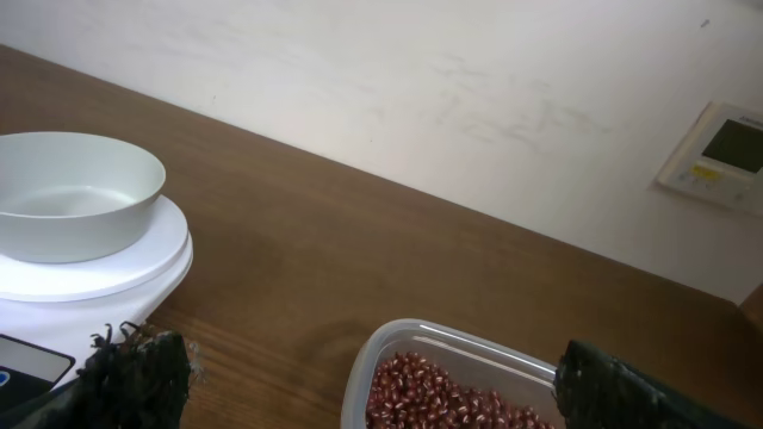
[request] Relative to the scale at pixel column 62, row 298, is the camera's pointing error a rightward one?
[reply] yes
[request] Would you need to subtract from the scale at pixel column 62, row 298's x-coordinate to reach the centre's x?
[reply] no
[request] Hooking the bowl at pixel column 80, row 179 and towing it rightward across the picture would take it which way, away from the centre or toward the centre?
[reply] toward the centre
